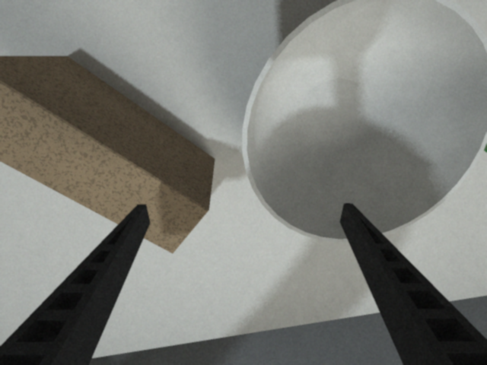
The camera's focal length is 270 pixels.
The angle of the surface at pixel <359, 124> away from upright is 90°.
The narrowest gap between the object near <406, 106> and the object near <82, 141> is 0.026 m.
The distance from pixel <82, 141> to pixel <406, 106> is 0.222 m.
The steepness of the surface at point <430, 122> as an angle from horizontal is 60°.
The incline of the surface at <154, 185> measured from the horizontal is 0°.
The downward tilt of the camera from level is 65°.
